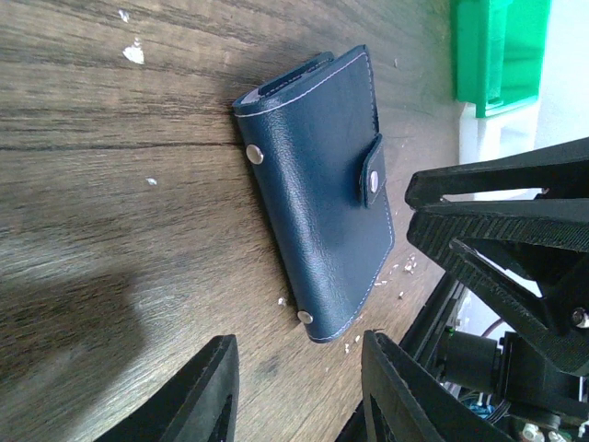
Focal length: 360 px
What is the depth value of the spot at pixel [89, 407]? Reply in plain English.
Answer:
It's roughly 8.5 cm from the lens.
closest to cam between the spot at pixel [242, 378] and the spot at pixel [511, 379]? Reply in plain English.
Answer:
The closer one is the spot at pixel [242, 378].
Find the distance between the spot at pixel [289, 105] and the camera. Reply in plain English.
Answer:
The spot at pixel [289, 105] sits about 10.8 cm away.
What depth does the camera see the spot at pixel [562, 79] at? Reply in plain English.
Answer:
I'd say 57.2 cm.
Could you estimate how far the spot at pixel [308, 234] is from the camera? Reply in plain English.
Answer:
It's 12.8 cm away.
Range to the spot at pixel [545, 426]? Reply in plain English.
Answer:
Around 35.4 cm.
